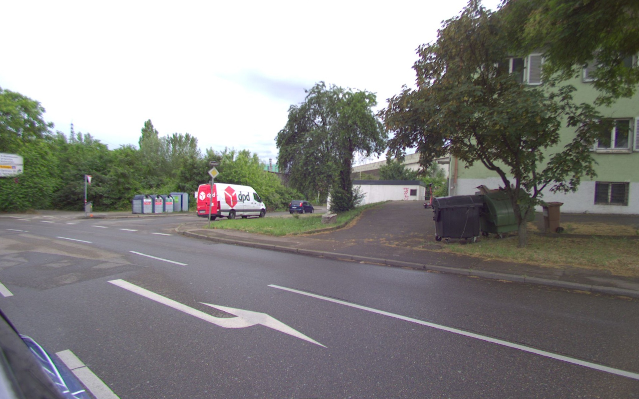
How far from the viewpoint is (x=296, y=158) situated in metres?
17.7

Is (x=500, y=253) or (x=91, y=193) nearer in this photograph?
(x=500, y=253)

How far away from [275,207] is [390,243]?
36.0m

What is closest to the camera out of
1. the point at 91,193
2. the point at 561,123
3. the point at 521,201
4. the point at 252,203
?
the point at 561,123

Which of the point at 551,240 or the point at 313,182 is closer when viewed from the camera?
the point at 551,240

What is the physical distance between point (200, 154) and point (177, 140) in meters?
3.84

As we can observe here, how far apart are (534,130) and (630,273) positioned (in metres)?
3.67

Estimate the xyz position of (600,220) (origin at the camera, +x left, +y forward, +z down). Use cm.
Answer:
(-1029, 1195, 79)

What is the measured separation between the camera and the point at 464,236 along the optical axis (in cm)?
993

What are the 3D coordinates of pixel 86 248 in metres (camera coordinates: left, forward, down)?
(7.17, 10.45, 1.54)

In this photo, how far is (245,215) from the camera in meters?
25.4

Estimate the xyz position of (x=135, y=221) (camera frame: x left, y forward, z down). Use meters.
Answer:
(12.71, 23.62, 1.64)

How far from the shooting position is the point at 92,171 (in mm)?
39220

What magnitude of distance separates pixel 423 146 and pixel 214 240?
825 cm

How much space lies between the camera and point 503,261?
7.92m

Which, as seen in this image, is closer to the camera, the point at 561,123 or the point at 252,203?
the point at 561,123

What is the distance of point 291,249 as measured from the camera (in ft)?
34.0

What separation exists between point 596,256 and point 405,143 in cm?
503

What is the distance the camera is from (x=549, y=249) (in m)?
8.71

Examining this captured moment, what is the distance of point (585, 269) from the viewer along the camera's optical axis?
6.94 m

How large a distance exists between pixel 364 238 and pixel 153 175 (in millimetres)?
34369

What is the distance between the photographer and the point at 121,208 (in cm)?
3543

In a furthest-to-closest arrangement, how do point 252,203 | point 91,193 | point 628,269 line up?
point 91,193 → point 252,203 → point 628,269
